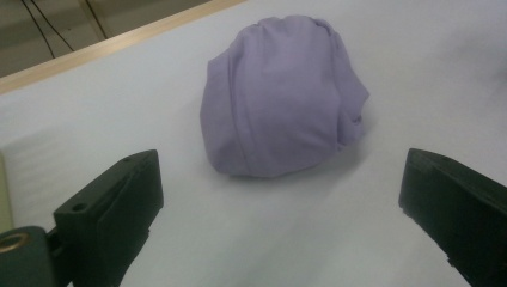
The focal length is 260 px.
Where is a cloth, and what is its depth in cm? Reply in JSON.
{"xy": [281, 95], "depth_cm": 17.7}
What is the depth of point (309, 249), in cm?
16.6
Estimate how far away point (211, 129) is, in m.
0.19
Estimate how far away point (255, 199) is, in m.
0.19
